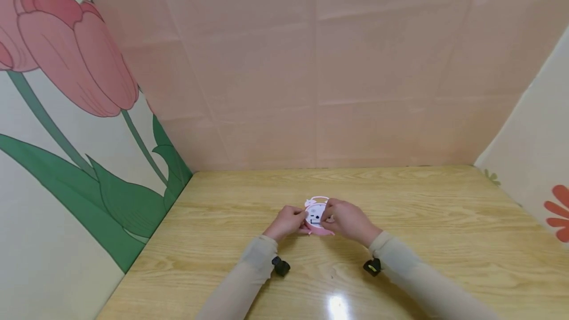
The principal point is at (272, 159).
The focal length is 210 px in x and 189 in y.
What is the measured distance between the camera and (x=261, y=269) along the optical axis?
413 mm

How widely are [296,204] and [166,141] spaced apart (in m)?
0.487

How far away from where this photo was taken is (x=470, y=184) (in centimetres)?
64.4

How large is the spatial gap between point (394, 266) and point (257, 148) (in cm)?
53.2

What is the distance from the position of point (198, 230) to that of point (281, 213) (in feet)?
0.855

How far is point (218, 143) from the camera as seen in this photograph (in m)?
0.741

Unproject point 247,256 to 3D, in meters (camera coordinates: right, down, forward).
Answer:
(-0.050, 0.214, 0.418)

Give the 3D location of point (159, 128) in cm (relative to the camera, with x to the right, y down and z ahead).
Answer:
(-36.5, -10.9, 67.6)

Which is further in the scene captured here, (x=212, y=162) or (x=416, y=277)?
(x=212, y=162)

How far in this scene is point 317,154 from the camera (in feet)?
2.454

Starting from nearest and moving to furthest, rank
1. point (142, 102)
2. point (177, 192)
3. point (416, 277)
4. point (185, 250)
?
point (416, 277), point (185, 250), point (142, 102), point (177, 192)

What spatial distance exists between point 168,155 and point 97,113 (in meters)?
0.259

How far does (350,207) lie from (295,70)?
40.0cm

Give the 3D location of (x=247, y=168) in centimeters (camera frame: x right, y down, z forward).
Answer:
(-9.9, 3.9, 82.5)

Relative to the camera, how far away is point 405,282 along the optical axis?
0.364 metres

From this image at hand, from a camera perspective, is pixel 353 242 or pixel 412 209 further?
pixel 412 209

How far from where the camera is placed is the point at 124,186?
527 mm

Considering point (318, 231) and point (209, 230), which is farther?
point (209, 230)

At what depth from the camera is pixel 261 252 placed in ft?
1.386

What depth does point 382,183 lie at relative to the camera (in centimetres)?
67.9

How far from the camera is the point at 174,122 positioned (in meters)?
0.683

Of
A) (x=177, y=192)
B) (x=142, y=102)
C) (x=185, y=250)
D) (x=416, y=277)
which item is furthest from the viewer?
(x=177, y=192)

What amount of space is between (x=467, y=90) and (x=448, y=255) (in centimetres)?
45.9
